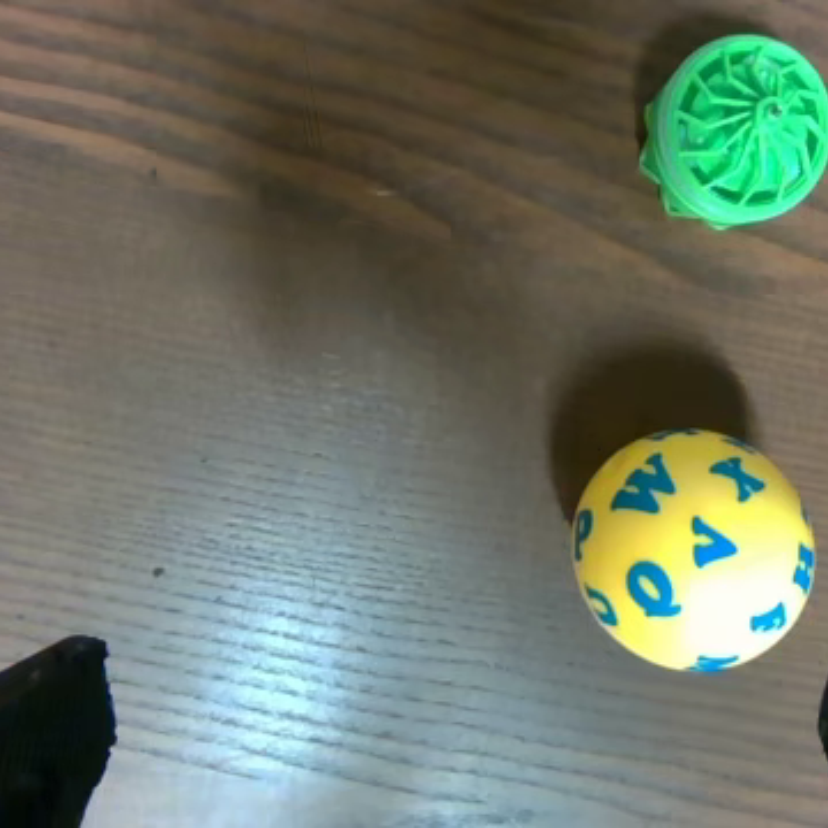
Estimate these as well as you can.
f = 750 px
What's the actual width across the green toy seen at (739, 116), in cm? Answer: approximately 5.4 cm
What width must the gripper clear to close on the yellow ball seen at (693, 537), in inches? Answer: approximately 2.3 in
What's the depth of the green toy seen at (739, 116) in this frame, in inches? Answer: approximately 8.1 in
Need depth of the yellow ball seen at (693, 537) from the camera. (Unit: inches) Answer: approximately 7.2 in
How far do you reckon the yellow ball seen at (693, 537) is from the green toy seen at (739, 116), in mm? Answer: approximately 117 mm
